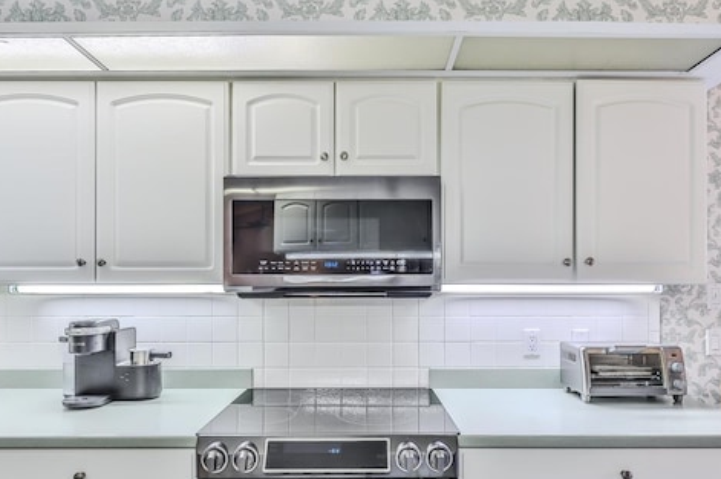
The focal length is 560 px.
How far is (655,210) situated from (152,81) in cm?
183

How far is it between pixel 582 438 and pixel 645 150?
40.9 inches

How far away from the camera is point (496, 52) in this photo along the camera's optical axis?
190 cm

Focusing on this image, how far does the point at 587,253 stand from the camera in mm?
2008

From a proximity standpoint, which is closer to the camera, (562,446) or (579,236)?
(562,446)

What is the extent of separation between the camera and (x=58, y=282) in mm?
1927

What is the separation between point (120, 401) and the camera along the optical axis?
77.7 inches

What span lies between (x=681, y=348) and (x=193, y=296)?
1.97m

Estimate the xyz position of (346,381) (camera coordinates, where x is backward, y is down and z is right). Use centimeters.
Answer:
(-226, 59, -6)

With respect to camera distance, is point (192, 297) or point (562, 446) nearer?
point (562, 446)

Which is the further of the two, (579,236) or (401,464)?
(579,236)

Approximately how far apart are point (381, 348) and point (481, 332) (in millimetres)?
415

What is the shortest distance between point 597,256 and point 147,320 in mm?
1745

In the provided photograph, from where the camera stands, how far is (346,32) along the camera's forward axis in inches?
67.9

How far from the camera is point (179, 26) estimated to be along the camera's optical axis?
5.44 ft

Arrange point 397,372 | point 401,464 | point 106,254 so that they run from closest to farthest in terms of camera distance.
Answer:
1. point 401,464
2. point 106,254
3. point 397,372

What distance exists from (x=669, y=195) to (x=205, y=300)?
1.78m

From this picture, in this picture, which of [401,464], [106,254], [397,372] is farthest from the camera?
[397,372]

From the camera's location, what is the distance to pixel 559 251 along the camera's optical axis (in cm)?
201

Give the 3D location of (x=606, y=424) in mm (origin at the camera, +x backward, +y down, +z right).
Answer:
(-1736, 574, 760)

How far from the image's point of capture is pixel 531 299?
2325mm

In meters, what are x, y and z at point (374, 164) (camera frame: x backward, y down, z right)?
(-2.01, -0.26, 0.05)

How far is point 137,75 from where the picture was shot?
1984mm
